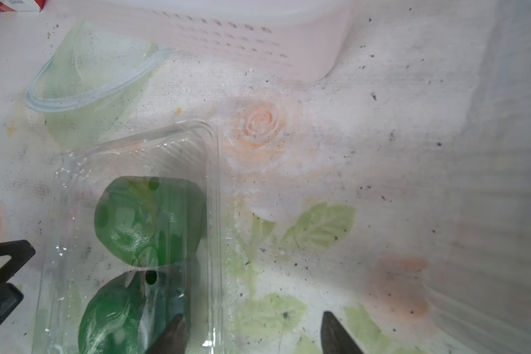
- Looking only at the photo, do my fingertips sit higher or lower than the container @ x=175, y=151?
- Lower.
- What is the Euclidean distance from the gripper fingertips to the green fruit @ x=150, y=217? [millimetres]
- 108 mm.
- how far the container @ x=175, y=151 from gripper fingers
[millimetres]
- 168 mm.
